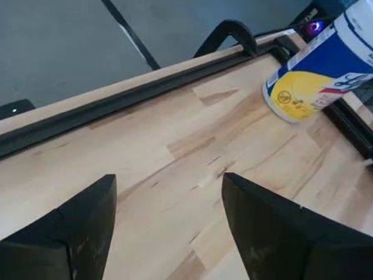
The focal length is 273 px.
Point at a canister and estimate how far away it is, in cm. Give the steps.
Pixel: (335, 57)
Endpoints: (321, 33), (356, 87)
Span in pixels = √((356 − 321)² + (87 − 33)²) = 64 px
Real span ≈ 10.3 cm
Depth = focal length × real span ÷ span in pixels = 273 × 10.3 ÷ 64 = 43.9 cm
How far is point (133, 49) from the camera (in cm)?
177.1
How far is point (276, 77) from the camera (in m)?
0.507
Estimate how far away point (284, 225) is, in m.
0.067
